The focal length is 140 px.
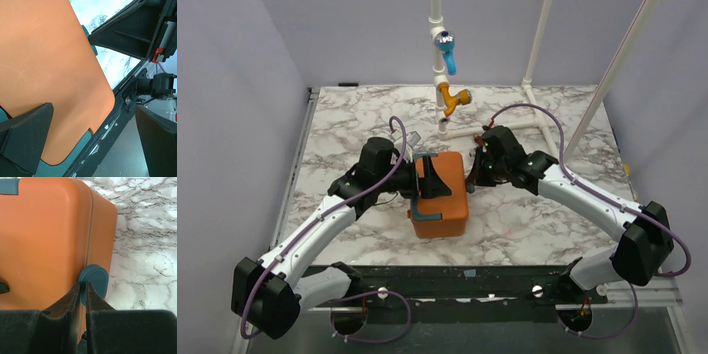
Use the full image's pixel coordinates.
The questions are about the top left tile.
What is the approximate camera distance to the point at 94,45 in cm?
20.5

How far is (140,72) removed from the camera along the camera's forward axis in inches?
22.71

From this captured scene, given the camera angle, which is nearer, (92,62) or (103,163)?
(92,62)

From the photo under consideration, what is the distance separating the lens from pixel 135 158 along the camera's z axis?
572mm

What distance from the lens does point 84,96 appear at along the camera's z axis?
0.603 ft

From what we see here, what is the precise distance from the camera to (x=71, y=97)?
17.0 centimetres

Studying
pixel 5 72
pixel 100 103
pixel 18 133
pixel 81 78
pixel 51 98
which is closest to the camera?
pixel 18 133

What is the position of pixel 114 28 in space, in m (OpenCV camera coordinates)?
(0.032, -0.074, 0.177)

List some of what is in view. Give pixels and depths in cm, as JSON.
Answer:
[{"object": "orange lid", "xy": [42, 69], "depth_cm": 14.5}]

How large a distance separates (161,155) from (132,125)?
493 mm

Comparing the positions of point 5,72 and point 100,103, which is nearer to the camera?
point 5,72

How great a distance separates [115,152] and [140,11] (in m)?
0.45

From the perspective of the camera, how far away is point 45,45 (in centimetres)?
14.7

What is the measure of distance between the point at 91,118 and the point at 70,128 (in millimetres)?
35

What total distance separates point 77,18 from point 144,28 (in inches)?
3.15

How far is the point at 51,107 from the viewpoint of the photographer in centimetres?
15.2

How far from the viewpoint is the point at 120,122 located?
494 millimetres

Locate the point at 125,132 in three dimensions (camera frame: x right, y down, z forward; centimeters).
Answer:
(13.4, 15.9, 51.6)
